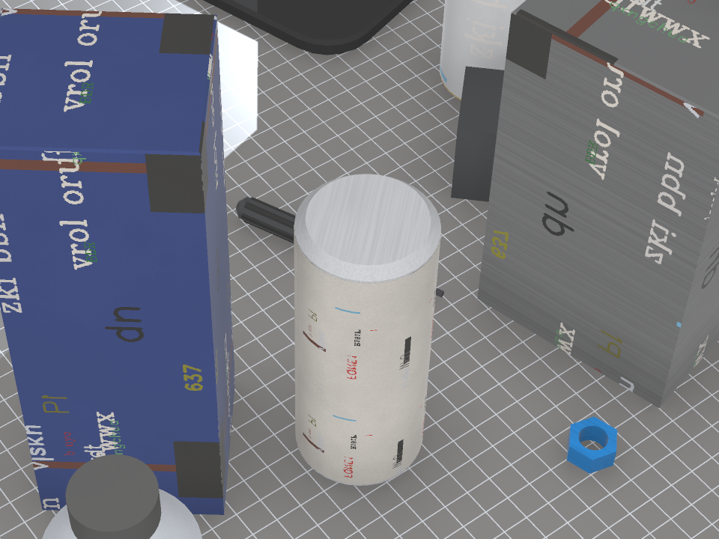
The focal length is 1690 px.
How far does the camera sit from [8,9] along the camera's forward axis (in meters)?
0.57

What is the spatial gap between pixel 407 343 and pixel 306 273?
49 millimetres

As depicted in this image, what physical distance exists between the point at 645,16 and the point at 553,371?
172 millimetres

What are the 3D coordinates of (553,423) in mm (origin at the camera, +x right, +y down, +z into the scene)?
(82, 65, 712)

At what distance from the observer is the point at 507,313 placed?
2.454 ft

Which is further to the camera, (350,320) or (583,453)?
(583,453)

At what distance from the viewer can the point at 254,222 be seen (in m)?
0.78

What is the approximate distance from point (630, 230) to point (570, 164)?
0.115 ft

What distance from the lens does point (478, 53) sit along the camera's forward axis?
31.89 inches

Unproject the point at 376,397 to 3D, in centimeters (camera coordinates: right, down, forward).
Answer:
(0.6, 4.8, 64.0)

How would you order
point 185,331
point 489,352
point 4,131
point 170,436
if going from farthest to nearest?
1. point 489,352
2. point 170,436
3. point 185,331
4. point 4,131

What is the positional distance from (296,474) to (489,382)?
0.10m

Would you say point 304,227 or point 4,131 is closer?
point 4,131

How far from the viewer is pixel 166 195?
21.22 inches

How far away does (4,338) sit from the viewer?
0.73 metres

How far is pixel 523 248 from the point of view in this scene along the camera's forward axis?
0.71 m

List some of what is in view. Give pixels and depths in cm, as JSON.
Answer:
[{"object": "nut", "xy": [595, 434], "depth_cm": 70.3}]

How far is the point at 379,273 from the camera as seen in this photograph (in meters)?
0.59
